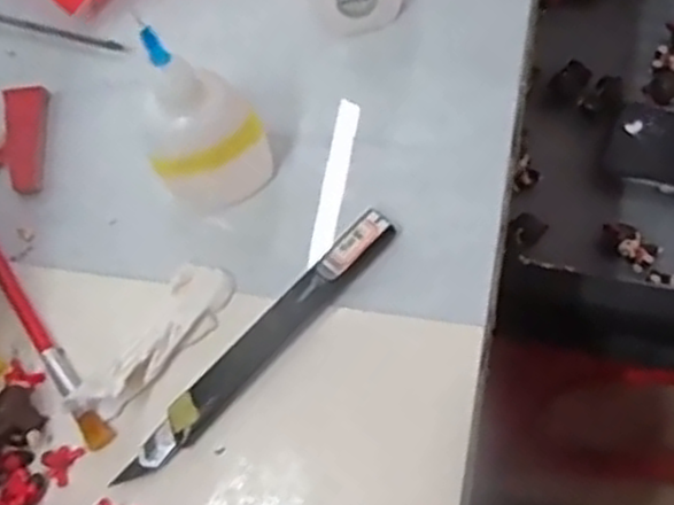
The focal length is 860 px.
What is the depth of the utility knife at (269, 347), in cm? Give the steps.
Edge pixels: (387, 217), (122, 482)
Real size across the line of sight ≈ 15.0 cm
Size in pixels = √((387 − 122)² + (482 − 217)²) = 375 px
Distance from the camera = focal length × real size / size in pixels = 860 × 15.0 / 375 = 34.4 cm
